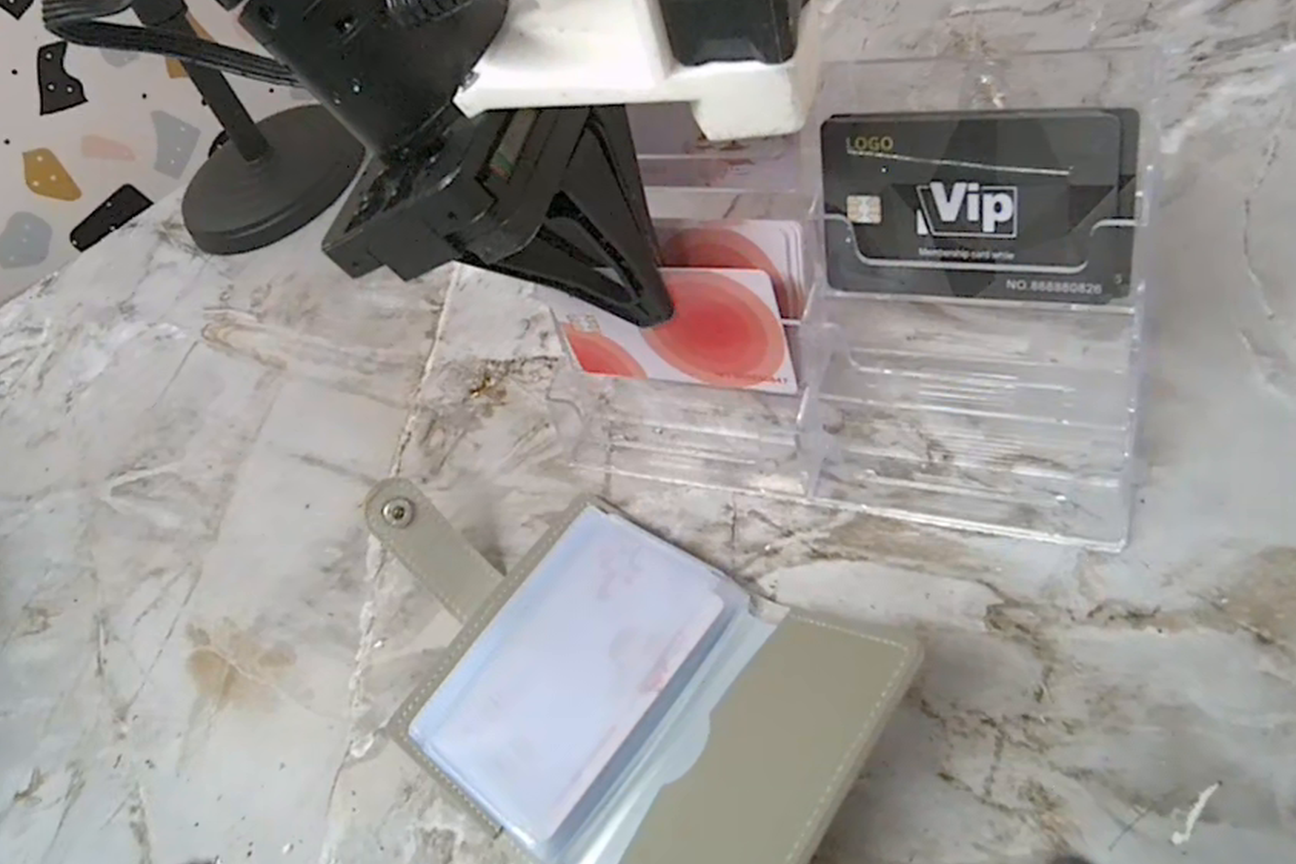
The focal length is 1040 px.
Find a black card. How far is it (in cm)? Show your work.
Position in the image: (972, 205)
Endpoints: (826, 206), (1135, 206)
Apparent size = 1135 - 826 = 309 px
True size ≈ 9.0 cm
Depth = focal length * true size / apparent size = 1040 * 9.0 / 309 = 30.3 cm
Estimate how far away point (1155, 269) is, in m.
0.374
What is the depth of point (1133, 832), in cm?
26.2
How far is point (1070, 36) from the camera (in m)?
0.479
